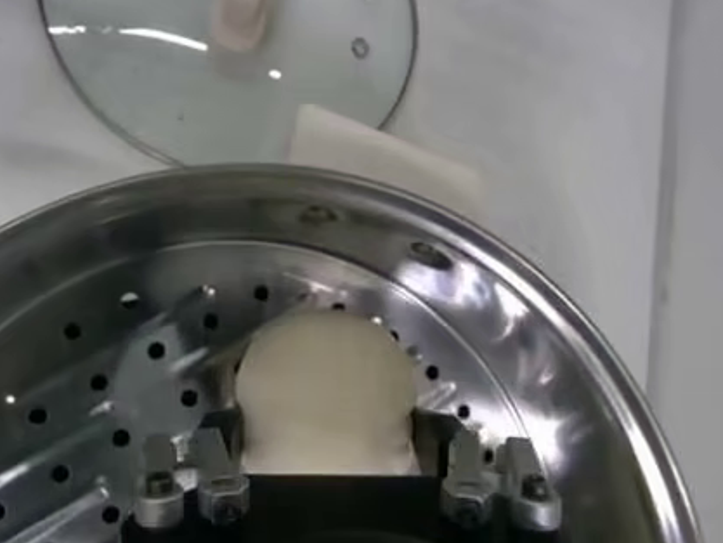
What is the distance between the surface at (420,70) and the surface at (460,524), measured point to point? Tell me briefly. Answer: Roughly 0.386 metres.
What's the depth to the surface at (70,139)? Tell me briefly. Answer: About 0.360 metres from the camera.
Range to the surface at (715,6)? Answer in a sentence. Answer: It's roughly 0.545 metres from the lens.
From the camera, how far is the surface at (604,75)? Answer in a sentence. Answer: Its depth is about 0.531 metres.
